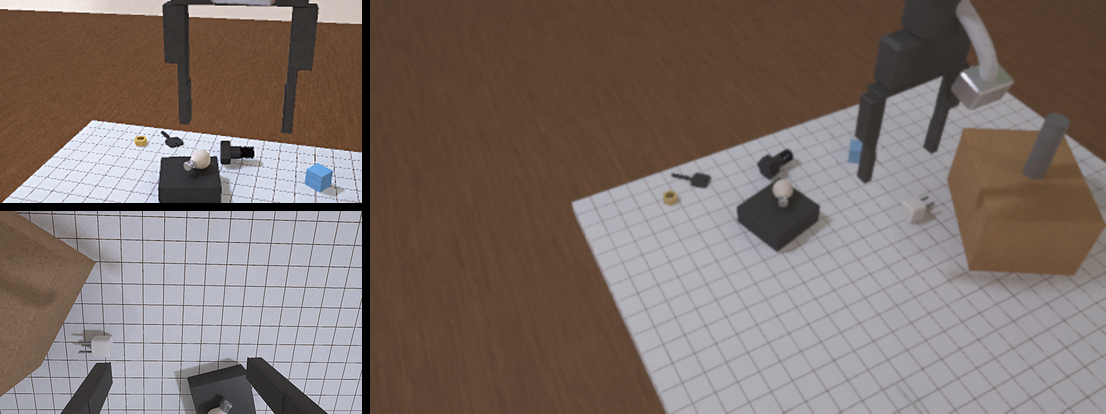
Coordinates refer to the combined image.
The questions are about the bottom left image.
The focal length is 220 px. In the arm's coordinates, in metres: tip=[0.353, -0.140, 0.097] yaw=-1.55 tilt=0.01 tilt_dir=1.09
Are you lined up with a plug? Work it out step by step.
Plug: at (99, 346)
Going straight down, the gripper lands at: (170, 317)
Gap right in the picture ≈ -0.093 m
Gap up in the picture ≈ -0.030 m
Picture right, in the arm's axes = (cos(yaw), sin(yaw)) = (cos(-1.55), sin(-1.55)) = (0.021, -1.000)
Picture up, in the arm's axes = (-sin(yaw), cos(yaw)) = (1.000, 0.021)
Move = gap right · picture right + gap up · picture up = -0.093 · (0.021, -1.000) + (-0.030) · (1.000, 0.021) = (-0.032, 0.092) m
Target = tip + move = (0.353, -0.140) + (-0.032, 0.092) = (0.321, -0.048) m
Distance to move = √((-0.032)² + 0.092²) = 0.097 m
Lined up (within 0.02 m)? 0.097 ≥ 0.02, so no
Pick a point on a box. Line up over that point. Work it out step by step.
Box: at (220, 391)
Going straight down, the gripper lands at: (170, 317)
Gap right in the picture ≈ 0.065 m
Gap up in the picture ≈ -0.097 m
Picture right, in the arm's axes = (cos(yaw), sin(yaw)) = (cos(-1.55), sin(-1.55)) = (0.021, -1.000)
Picture up, in the arm's axes = (-sin(yaw), cos(yaw)) = (1.000, 0.021)
Move = gap right · picture right + gap up · picture up = 0.065 · (0.021, -1.000) + (-0.097) · (1.000, 0.021) = (-0.096, -0.067) m
Target = tip + move = (0.353, -0.140) + (-0.096, -0.067) = (0.257, -0.207) m
Distance to move = √((-0.096)² + (-0.067)²) = 0.117 m
Lined up before moving (within 0.02 m)? 0.117 ≥ 0.02, so no
